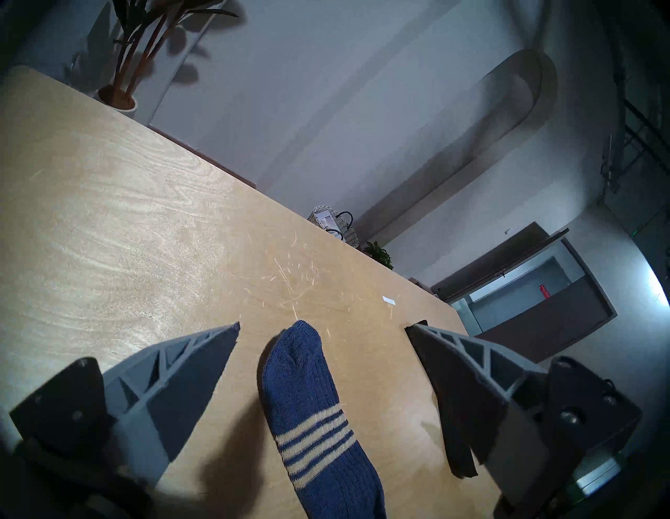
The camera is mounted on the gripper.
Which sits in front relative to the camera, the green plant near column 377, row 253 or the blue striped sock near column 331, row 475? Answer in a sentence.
The blue striped sock is nearer.

